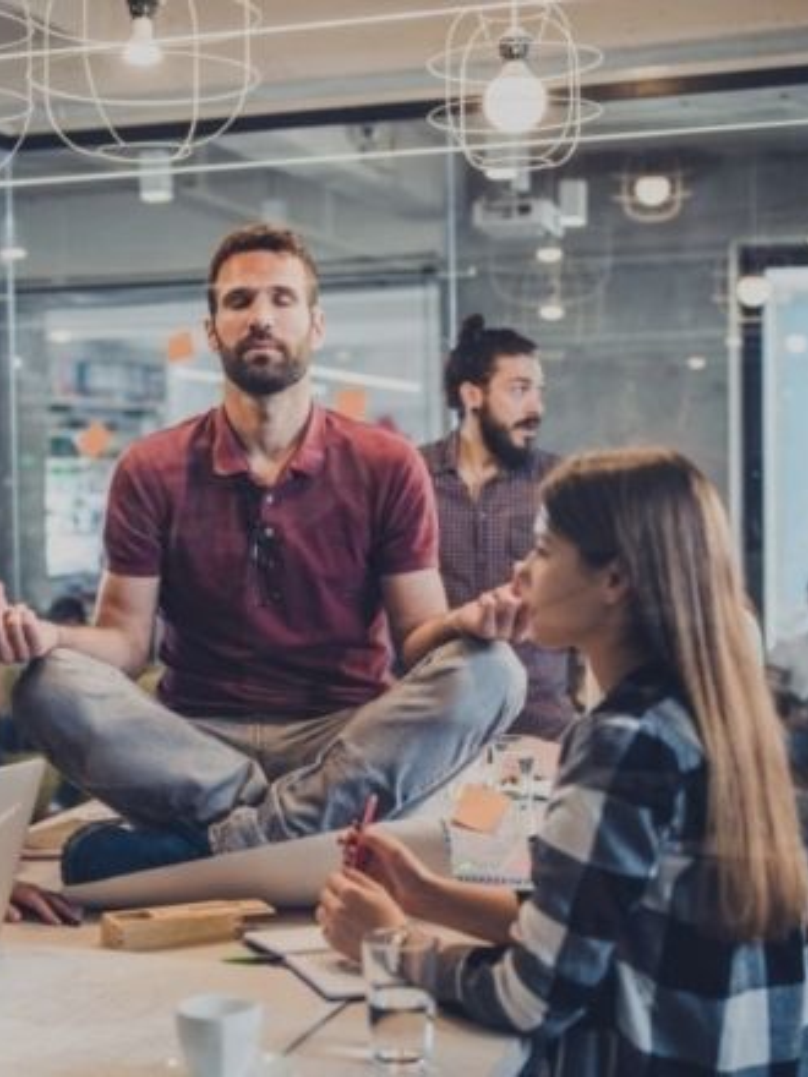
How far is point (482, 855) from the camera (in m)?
2.311
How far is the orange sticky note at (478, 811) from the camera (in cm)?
237.9
